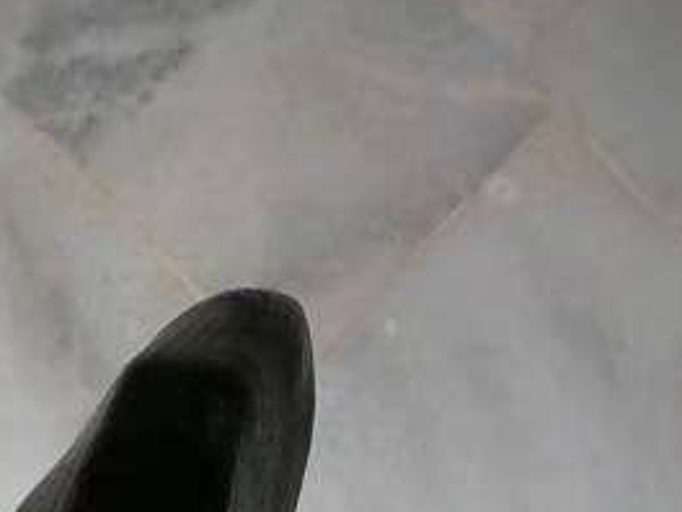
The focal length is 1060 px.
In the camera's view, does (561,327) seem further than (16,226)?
No

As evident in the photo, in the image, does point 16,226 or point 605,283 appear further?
point 16,226

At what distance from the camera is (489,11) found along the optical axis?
2.182ft

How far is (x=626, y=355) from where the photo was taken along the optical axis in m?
0.640

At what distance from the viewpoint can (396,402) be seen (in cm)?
67.8

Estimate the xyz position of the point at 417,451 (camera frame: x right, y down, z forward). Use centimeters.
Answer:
(4.9, 12.4, 67.4)

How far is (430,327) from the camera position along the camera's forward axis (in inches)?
26.49

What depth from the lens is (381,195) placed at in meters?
0.683

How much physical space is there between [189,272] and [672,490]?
34.0cm

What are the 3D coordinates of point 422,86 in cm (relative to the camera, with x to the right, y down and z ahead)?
(5.2, -10.8, 67.6)

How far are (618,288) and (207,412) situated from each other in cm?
59.7

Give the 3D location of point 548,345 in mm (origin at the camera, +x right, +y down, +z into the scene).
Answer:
(129, 55, 653)

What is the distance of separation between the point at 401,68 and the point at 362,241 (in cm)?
11.4

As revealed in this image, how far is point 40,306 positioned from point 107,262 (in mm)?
59

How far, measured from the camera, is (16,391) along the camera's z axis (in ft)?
2.480

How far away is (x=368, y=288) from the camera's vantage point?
0.684m

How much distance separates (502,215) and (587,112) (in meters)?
0.083

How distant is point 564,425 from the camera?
0.649m

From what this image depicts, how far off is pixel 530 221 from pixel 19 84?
367 millimetres

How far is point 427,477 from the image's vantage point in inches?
26.46
